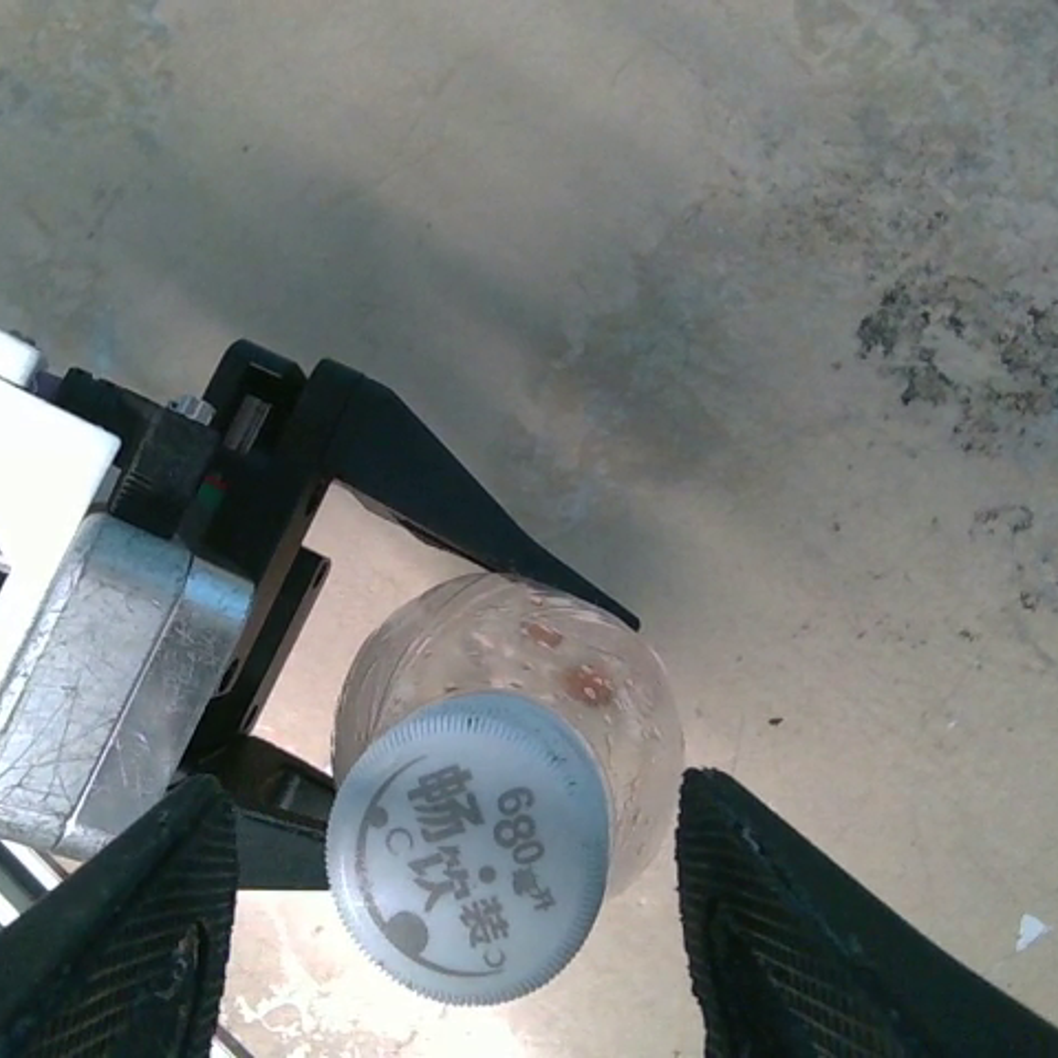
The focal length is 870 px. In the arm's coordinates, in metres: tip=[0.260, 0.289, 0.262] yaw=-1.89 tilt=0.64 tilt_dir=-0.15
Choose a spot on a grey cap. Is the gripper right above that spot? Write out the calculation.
Grey cap: pixel (466, 847)
Spot straight below the gripper: (456, 818)
Gap right in the picture ≈ 0.003 m
Gap up in the picture ≈ -0.001 m
Picture right, in the arm's axes = (cos(yaw), sin(yaw)) = (cos(-1.89), sin(-1.89)) = (-0.314, -0.949)
Picture up, in the arm's axes = (-sin(yaw), cos(yaw)) = (0.949, -0.314)
Move = gap right × picture right + gap up × picture up = 0.003 × (-0.314, -0.949) + (-0.001) × (0.949, -0.314) = (-0.002, -0.003) m
Goal = tip + move = (0.260, 0.289) + (-0.002, -0.003) = (0.258, 0.286) m
Length of the move = √((-0.002)² + (-0.003)²) = 0.004 m
Lined up (within 0.02 m)? 0.004 < 0.02, so yes
